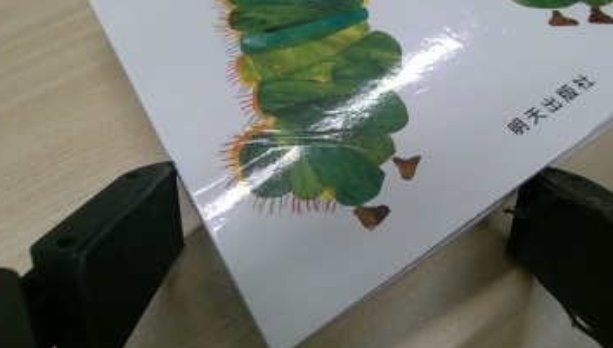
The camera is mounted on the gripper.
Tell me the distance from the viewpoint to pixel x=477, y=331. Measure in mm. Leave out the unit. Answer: 91
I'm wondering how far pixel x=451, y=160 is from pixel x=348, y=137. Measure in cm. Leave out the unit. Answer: 2.3
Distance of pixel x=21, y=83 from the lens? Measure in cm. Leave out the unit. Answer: 13.2
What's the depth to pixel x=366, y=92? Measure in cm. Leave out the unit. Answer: 9.0
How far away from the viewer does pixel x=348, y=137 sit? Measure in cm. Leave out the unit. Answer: 8.6
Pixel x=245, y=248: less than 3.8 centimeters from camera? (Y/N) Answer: N.
